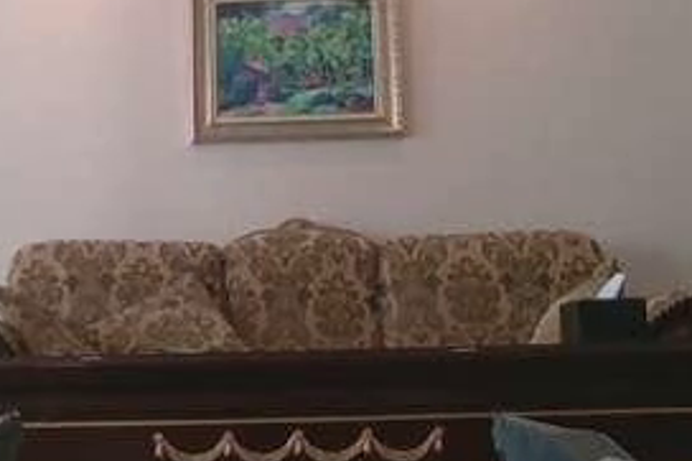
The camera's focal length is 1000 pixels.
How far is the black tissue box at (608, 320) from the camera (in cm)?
167.8
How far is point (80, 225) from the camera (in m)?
3.790
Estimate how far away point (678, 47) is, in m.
3.757
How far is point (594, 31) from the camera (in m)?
3.788
